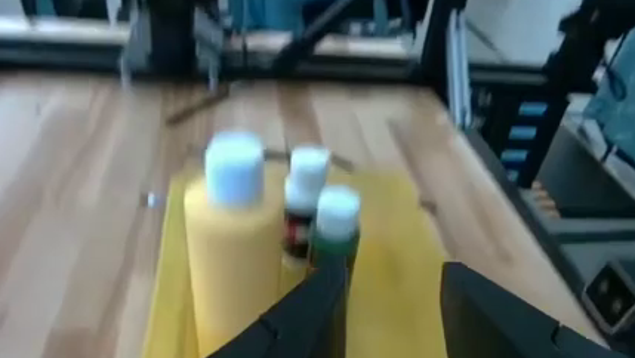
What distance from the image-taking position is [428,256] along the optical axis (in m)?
0.415

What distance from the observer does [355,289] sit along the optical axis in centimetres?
37.9

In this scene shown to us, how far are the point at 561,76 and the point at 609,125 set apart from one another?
1.909 m

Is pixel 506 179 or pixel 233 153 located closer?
pixel 233 153

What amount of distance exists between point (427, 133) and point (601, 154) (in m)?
2.214

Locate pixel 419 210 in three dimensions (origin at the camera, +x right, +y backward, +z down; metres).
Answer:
(0.102, -0.469, 0.032)

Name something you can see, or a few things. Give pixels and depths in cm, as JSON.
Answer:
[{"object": "large yellow paint bottle", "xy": [231, 256], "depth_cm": 23.6}]

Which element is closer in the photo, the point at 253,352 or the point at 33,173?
the point at 253,352

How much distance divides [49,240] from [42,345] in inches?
4.10

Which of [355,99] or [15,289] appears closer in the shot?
[15,289]

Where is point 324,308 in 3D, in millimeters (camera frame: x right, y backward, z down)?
(1, -78, 21)

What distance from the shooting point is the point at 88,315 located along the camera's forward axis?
33.9 cm

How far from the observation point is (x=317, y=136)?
1.859ft

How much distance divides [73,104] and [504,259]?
19.74 inches

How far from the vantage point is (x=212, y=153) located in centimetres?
22.7

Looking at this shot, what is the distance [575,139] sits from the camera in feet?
8.137

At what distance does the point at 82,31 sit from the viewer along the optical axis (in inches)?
29.01

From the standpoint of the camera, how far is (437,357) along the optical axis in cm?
33.2
